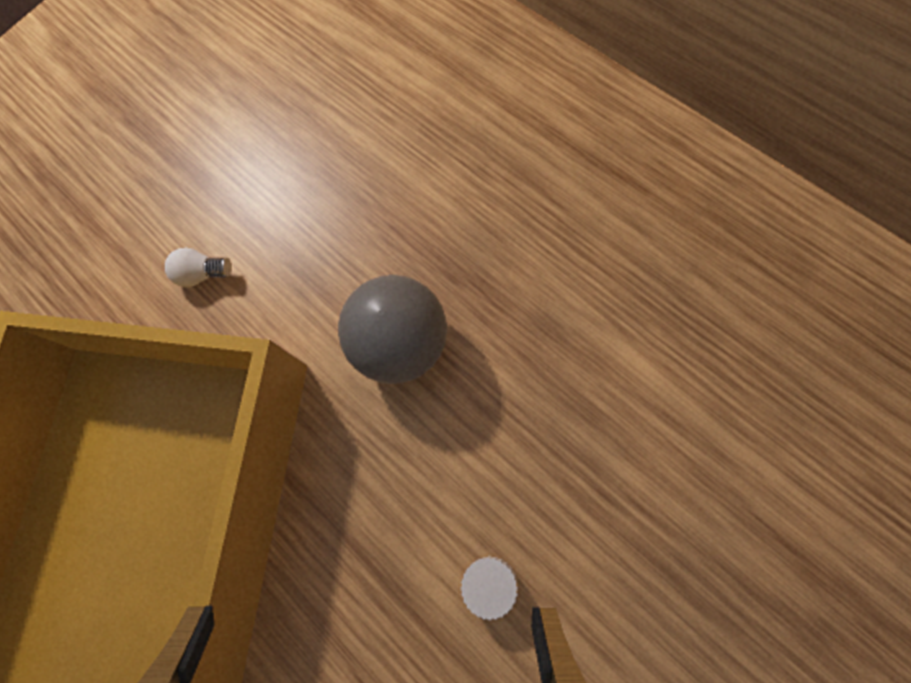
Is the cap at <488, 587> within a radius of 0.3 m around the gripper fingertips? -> yes
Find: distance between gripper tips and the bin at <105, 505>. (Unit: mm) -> Right now, the bin at <105, 505> is 282 mm from the gripper tips.
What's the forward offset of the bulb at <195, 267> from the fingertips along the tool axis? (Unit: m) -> In the gripper's forward direction, the gap from the tips to the bulb at <195, 267> measures 0.26 m.
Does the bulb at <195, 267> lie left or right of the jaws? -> Aligning the TCP with the bulb at <195, 267> requires a shift to the left.
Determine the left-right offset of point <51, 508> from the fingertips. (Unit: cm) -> Centering the tool tip on point <51, 508> calls for a sideways translation of 20 cm to the left.
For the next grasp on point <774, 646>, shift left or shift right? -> Relative to my fingers, point <774, 646> is on my right.
